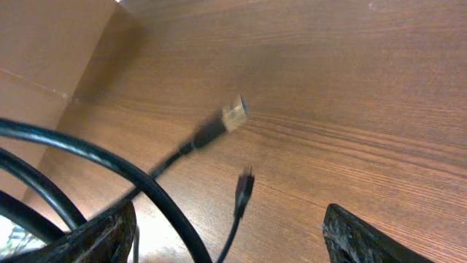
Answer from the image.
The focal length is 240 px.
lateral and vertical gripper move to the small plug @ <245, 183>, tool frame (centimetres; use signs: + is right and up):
1.9, -14.8
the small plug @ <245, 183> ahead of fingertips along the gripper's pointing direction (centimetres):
21.7
